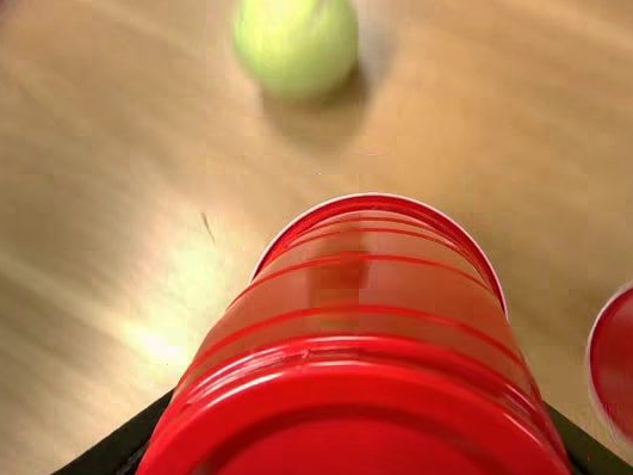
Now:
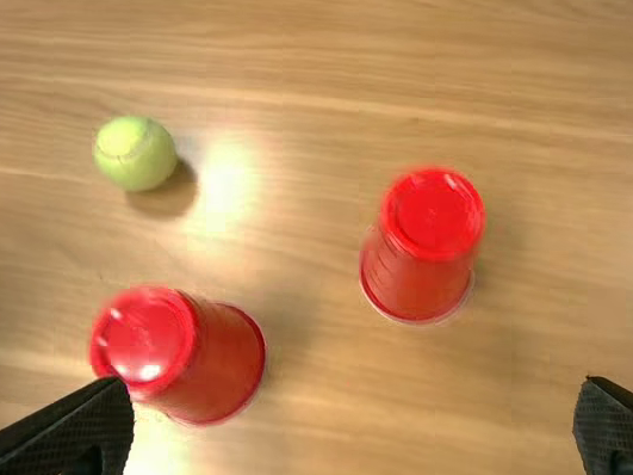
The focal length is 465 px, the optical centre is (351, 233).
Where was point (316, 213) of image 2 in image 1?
[547, 219]
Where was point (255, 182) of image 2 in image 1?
[464, 136]
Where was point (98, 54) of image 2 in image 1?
out of view
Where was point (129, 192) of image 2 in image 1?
[267, 96]
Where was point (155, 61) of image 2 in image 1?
out of view
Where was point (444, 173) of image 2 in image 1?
out of view
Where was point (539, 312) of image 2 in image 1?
out of view
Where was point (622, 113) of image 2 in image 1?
out of view
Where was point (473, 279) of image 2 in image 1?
out of view
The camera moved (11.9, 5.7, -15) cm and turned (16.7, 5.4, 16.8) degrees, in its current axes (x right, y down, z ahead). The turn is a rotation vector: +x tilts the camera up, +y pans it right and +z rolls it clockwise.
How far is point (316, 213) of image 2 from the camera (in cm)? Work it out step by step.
In image 1: (547, 219)
Lens distortion: small
With the camera's turn undone = (547, 219) rotated by (-16.7, -5.4, -16.8) degrees = (508, 304)
Shift in x = 508 - 316 = 192 px
Pixels from centre = 508 - 351 = 157 px
Depth = (focal length * move right - pixels from centre * move ahead) / shift = (465 * 11.9 - 157 * (-15)) / 192 = (5533.5 - (-2355)) / 192 = 7888.5 / 192 = 41.1 cm
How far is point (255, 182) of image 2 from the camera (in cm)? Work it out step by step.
In image 1: (464, 136)
Lens distortion: small
With the camera's turn undone = (464, 136) rotated by (-16.7, -5.4, -16.8) degrees = (405, 251)
Shift in x = 405 - 255 = 150 px
Pixels from centre = 405 - 351 = 54 px
Depth = (focal length * move right - pixels from centre * move ahead) / shift = (465 * 11.9 - 54 * (-15)) / 150 = (5533.5 - (-810)) / 150 = 6343.5 / 150 = 42.3 cm
